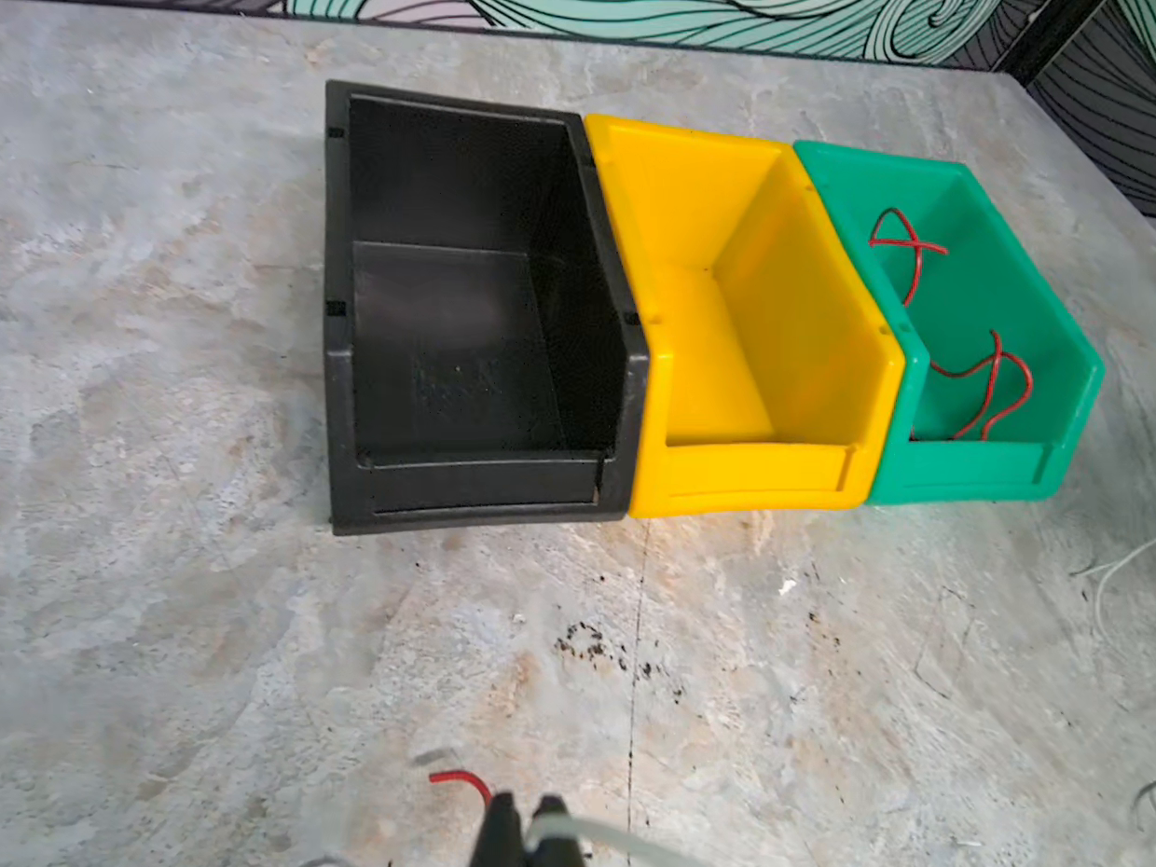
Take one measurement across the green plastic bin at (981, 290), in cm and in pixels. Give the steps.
True size ≈ 18.4 cm
Edge pixels: (928, 160), (999, 499)
Size in the image = √((999 - 928)² + (499 - 160)²) = 346 px
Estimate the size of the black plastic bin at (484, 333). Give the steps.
True size ≈ 18.1 cm
Edge pixels: (479, 102), (490, 522)
Size in the image = √((490 - 479)² + (522 - 102)²) = 420 px
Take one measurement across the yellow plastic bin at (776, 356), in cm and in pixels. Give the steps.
True size ≈ 18.1 cm
Edge pixels: (733, 137), (775, 508)
Size in the image = √((775 - 733)² + (508 - 137)²) = 373 px
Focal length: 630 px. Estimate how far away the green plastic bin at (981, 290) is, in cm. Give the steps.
Distance = focal length × true size / size in the image = 630 × 18.4 / 346 = 33.5 cm
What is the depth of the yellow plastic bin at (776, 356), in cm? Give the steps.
Distance = focal length × true size / size in the image = 630 × 18.1 / 373 = 30.6 cm
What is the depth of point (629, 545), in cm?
29.1
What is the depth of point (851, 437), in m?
0.288
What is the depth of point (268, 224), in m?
0.334
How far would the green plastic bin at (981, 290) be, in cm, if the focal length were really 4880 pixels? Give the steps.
Distance = focal length × true size / size in the image = 4880 × 18.4 / 346 = 259.5 cm
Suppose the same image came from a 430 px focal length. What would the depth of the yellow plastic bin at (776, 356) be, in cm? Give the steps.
Distance = focal length × true size / size in the image = 430 × 18.1 / 373 = 20.9 cm
